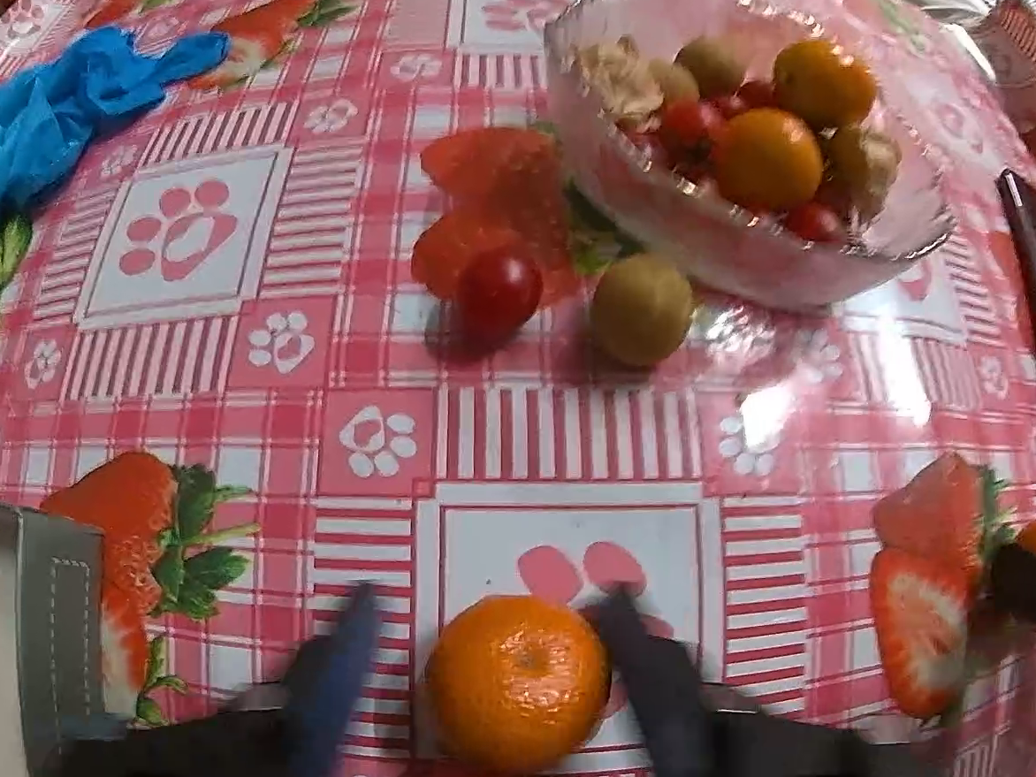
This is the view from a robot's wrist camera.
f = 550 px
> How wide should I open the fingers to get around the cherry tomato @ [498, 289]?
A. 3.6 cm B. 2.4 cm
B. 2.4 cm
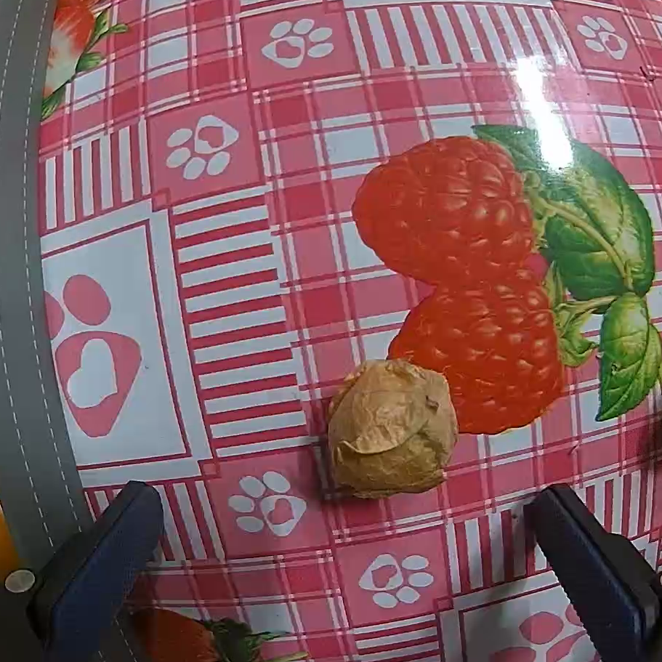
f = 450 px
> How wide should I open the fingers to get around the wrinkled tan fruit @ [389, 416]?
2.8 cm.
